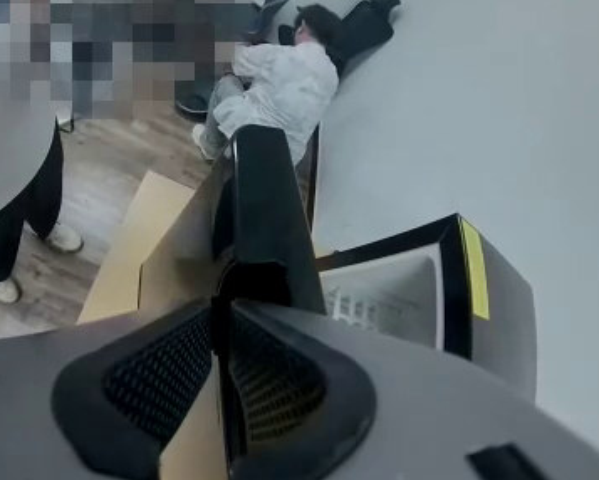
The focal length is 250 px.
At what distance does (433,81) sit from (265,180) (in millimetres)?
1536

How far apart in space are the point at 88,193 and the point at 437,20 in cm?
226.5

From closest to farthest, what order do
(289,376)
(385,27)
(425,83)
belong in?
1. (289,376)
2. (425,83)
3. (385,27)

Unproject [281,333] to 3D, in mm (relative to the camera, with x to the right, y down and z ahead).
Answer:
(-5, 32, 90)

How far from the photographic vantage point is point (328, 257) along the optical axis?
0.360 meters

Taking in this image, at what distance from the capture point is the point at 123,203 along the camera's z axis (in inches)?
42.36

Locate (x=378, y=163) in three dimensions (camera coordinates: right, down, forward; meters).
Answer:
(0.460, -0.412, 1.436)

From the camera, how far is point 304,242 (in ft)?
0.405

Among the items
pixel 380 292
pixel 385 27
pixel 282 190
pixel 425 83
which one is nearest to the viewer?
pixel 282 190

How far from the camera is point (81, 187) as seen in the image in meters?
0.943

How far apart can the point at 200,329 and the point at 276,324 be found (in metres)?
0.033

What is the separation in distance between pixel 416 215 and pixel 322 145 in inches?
42.93

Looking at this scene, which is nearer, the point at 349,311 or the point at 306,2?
the point at 349,311

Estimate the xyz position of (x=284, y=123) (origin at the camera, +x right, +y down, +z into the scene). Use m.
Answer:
(-0.051, -0.526, 1.090)

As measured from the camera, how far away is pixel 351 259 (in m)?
0.324

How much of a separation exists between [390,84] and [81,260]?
6.696 feet

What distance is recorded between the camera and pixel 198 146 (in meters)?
1.410

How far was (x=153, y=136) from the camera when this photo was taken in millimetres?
1232

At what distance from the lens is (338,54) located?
1.781 metres

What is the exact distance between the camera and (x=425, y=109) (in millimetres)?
1225

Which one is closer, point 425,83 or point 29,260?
point 29,260

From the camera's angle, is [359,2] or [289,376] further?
[359,2]

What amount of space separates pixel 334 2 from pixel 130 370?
262.7 centimetres
